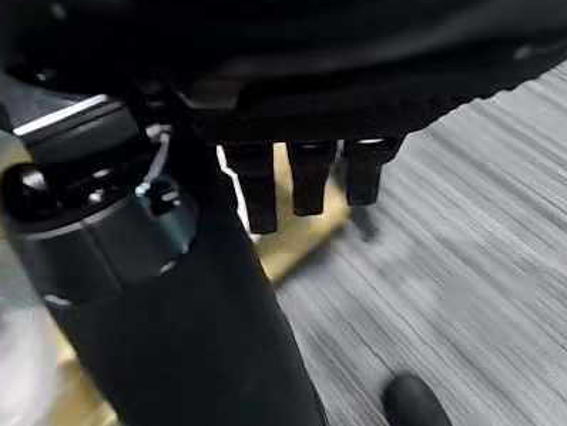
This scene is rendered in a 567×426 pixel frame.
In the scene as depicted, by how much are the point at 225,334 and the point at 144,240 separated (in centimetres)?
2.0

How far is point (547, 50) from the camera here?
2.23 inches

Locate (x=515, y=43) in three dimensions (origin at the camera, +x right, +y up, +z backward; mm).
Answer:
(27, 20, -54)

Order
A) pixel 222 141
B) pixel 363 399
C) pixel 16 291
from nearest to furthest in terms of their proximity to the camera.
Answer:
1. pixel 222 141
2. pixel 16 291
3. pixel 363 399

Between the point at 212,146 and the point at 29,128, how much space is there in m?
0.026

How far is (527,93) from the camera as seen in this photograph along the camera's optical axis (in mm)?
693

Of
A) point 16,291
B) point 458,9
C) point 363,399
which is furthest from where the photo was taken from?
point 363,399

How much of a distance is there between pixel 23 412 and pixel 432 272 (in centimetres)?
52.7

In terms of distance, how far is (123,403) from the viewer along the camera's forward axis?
2.55 inches

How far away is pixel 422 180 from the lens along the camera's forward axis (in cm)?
68.5

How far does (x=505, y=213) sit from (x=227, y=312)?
0.653m

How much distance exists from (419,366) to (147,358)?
594mm

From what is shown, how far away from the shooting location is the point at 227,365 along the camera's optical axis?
0.218ft

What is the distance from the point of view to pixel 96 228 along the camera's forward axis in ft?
0.173

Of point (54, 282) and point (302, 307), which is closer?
point (54, 282)

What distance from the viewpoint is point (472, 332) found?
0.586 metres

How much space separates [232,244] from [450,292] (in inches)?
23.83

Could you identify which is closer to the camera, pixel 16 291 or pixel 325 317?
pixel 16 291

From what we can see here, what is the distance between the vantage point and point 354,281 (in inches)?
25.70

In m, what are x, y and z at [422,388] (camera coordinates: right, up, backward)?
(0.179, -0.228, -0.553)

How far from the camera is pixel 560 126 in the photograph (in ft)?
2.162

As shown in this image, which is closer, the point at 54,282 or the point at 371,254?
the point at 54,282

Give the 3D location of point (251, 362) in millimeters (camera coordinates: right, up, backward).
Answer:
(-5, -25, -69)
